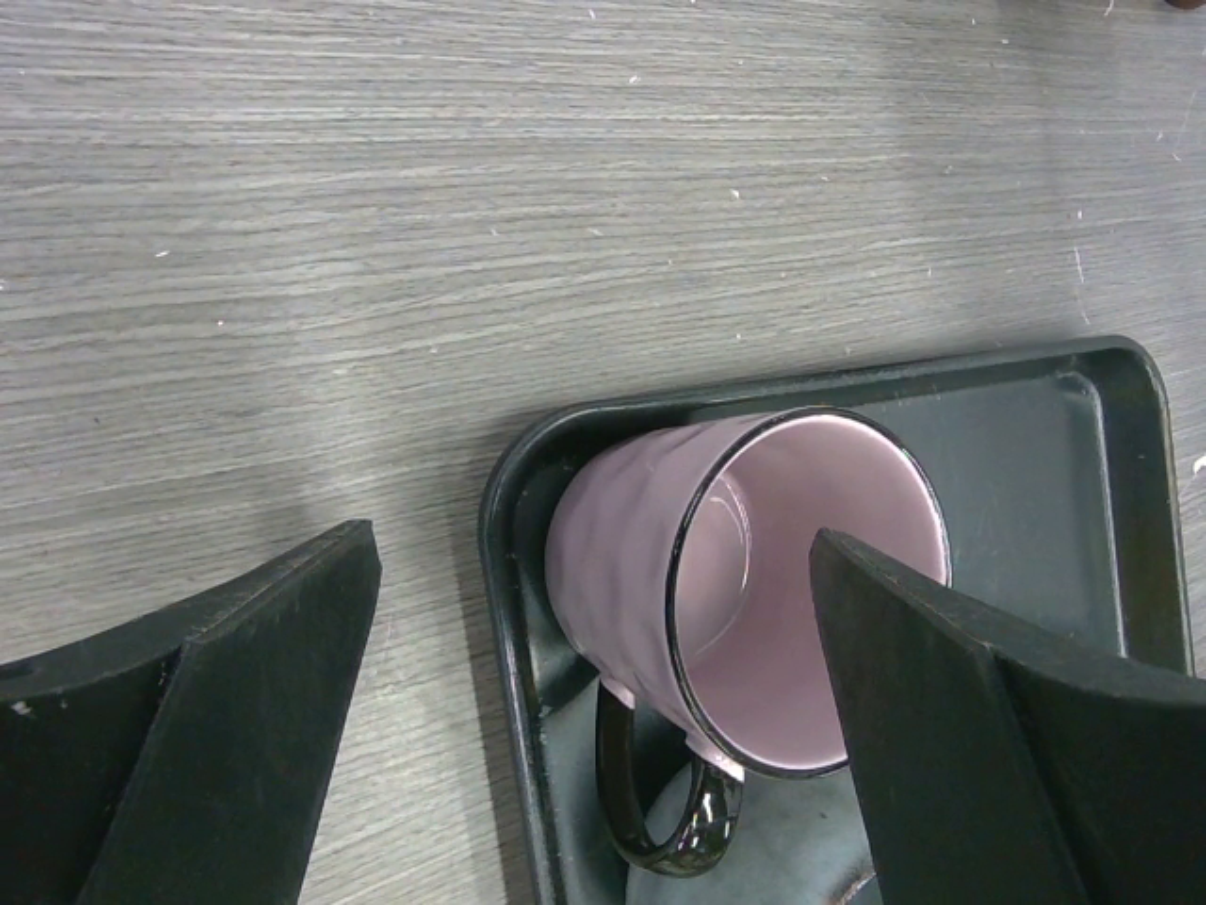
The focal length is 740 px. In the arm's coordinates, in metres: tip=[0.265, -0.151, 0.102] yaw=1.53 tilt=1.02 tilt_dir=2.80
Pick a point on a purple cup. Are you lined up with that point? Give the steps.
Purple cup: pixel (745, 587)
Going straight down, the gripper lands at: (493, 529)
Offset right in the picture: about 0.097 m
Offset up in the picture: about -0.022 m
Picture right, in the arm's axes = (cos(yaw), sin(yaw)) = (cos(1.53), sin(1.53)) = (0.041, 0.999)
Picture up, in the arm's axes = (-sin(yaw), cos(yaw)) = (-0.999, 0.041)
Move = offset right * picture right + offset up * picture up = 0.097 * (0.041, 0.999) + (-0.022) * (-0.999, 0.041) = (0.026, 0.096) m
New position = tip + move = (0.265, -0.151) + (0.026, 0.096) = (0.291, -0.055) m
Length of the move = sqrt(0.026^2 + 0.096^2) = 0.099 m
Lined up (within 0.02 m)? 0.099 >= 0.02, so no
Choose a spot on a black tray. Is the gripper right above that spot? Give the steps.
Black tray: pixel (511, 547)
Going straight down, the gripper lands at: (493, 529)
Offset right in the picture: about 0.012 m
Offset up in the picture: about -0.007 m
Picture right, in the arm's axes = (cos(yaw), sin(yaw)) = (cos(1.53), sin(1.53)) = (0.041, 0.999)
Picture up, in the arm's axes = (-sin(yaw), cos(yaw)) = (-0.999, 0.041)
Move = offset right * picture right + offset up * picture up = 0.012 * (0.041, 0.999) + (-0.007) * (-0.999, 0.041) = (0.007, 0.012) m
New position = tip + move = (0.265, -0.151) + (0.007, 0.012) = (0.272, -0.139) m
Length of the move = sqrt(0.007^2 + 0.012^2) = 0.014 m
Lined up (within 0.02 m)? 0.014 < 0.02, so yes
